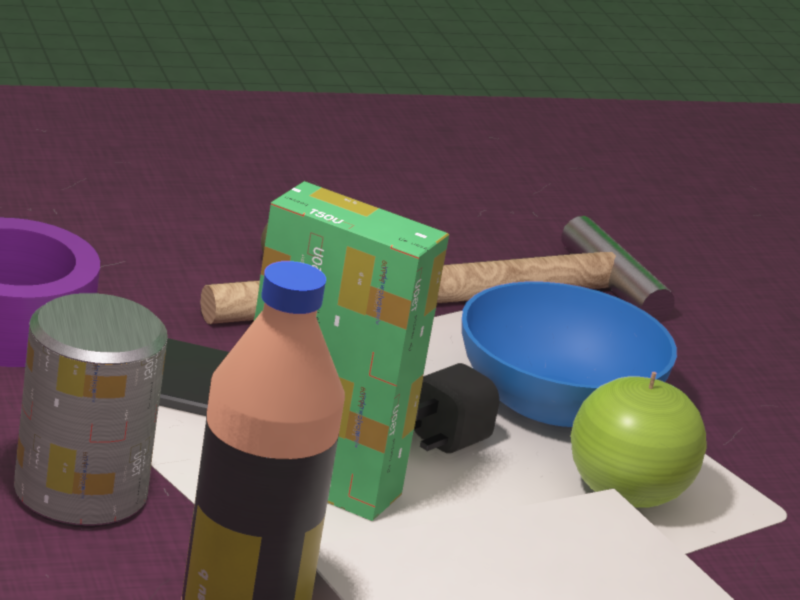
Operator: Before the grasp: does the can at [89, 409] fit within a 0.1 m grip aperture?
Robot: yes
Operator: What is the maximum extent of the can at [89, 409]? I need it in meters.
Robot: 0.13 m
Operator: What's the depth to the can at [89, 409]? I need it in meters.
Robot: 1.32 m
